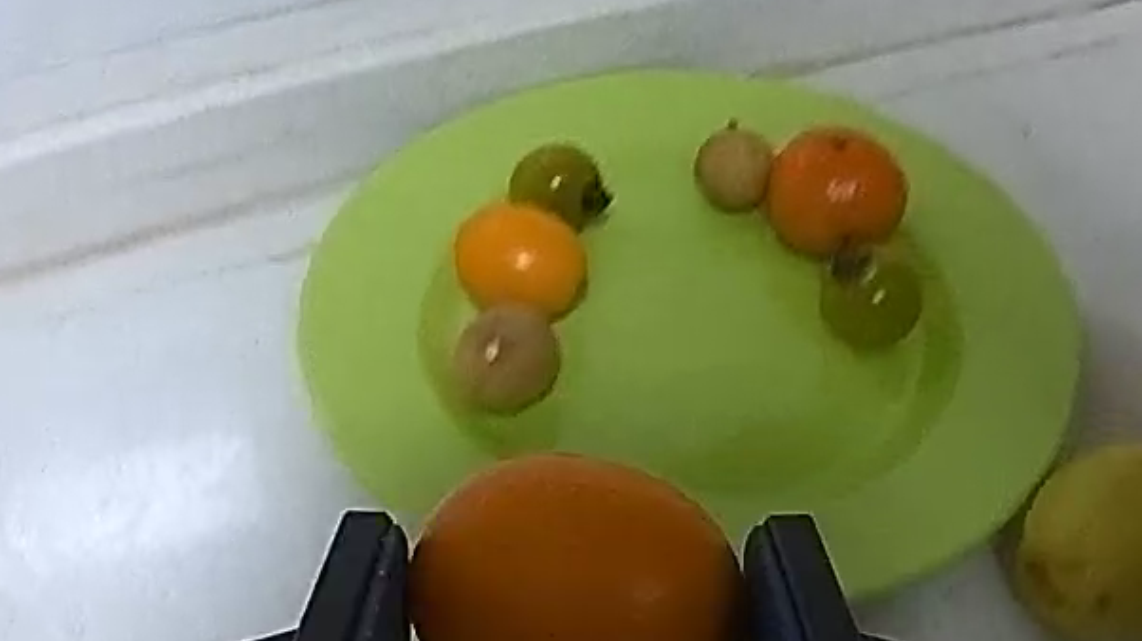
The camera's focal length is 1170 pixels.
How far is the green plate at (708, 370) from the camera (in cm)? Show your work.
Physical size ~ 21.8 cm
Opposite edges: (313, 258), (1075, 379)
Size in the image = sqrt((1075 - 313)**2 + (379 - 258)**2) = 772 px
Depth = focal length * physical size / size in the image = 1170 * 21.8 / 772 = 33.0 cm
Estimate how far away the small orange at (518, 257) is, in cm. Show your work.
Physical size ~ 3.7 cm
Opposite edges: (454, 247), (587, 268)
Size in the image = sqrt((587 - 454)**2 + (268 - 247)**2) = 135 px
Depth = focal length * physical size / size in the image = 1170 * 3.7 / 135 = 32.1 cm
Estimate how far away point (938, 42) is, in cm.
46.9
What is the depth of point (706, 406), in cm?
31.1
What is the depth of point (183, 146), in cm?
36.3
